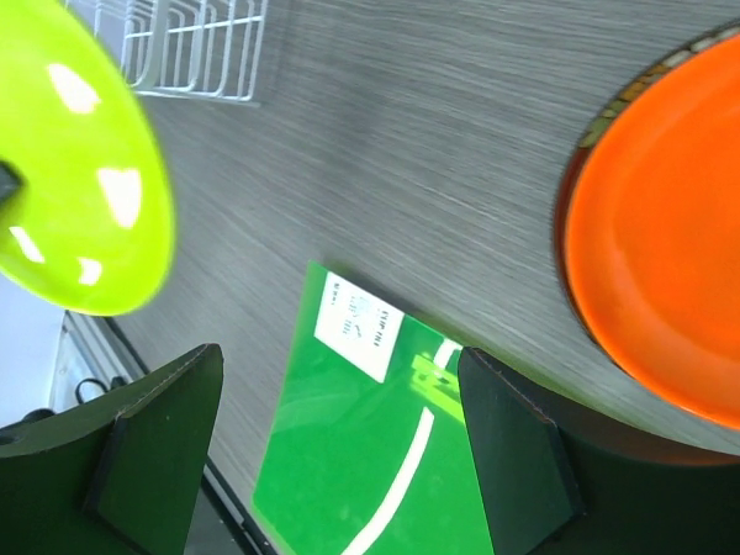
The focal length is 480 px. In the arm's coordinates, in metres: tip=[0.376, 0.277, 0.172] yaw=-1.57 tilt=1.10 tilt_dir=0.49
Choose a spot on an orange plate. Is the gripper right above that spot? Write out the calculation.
Orange plate: at (650, 241)
Spot straight below the gripper: (530, 337)
Gap right in the picture ≈ 0.061 m
Gap up in the picture ≈ 0.045 m
Picture right, in the arm's axes = (cos(yaw), sin(yaw)) = (cos(-1.57), sin(-1.57)) = (0.001, -1.000)
Picture up, in the arm's axes = (-sin(yaw), cos(yaw)) = (1.000, 0.001)
Move = gap right × picture right + gap up × picture up = 0.061 × (0.001, -1.000) + 0.045 × (1.000, 0.001) = (0.045, -0.061) m
New position = tip + move = (0.376, 0.277) + (0.045, -0.061) = (0.421, 0.216) m
Distance to move = √(0.045² + (-0.061)²) = 0.076 m
Lined up (within 0.02 m)? 0.076 ≥ 0.02, so no
